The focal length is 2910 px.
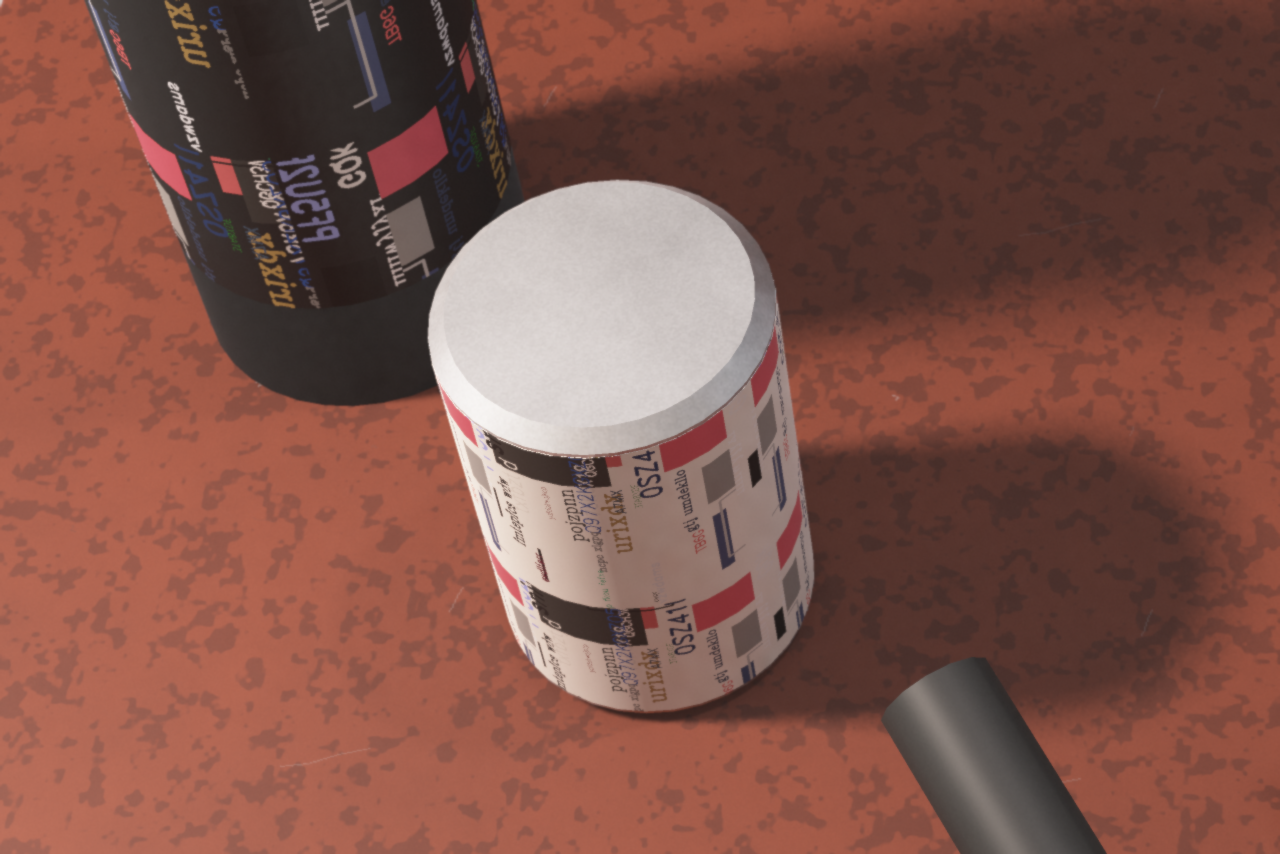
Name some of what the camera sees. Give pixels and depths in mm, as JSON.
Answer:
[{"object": "can", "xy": [629, 441], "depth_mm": 591}]

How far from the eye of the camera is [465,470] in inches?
25.07

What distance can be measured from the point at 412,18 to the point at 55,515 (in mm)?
169

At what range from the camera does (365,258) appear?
0.698 m

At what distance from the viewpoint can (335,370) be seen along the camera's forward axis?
731mm

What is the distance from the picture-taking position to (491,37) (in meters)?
0.815

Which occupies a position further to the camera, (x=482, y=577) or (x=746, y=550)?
(x=482, y=577)

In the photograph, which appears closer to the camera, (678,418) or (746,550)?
(678,418)

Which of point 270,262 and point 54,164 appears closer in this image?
point 270,262

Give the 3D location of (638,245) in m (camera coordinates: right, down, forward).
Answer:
(0.000, -0.039, 0.618)

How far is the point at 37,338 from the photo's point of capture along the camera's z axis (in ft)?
2.527

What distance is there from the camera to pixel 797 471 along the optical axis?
2.138ft

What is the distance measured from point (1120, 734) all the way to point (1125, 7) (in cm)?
22.8

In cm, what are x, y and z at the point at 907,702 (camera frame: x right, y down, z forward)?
(4.6, 4.8, 50.5)

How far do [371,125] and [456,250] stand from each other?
0.184ft

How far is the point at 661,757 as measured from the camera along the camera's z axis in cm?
67.0

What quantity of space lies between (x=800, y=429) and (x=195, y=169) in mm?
161

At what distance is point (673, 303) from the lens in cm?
60.7
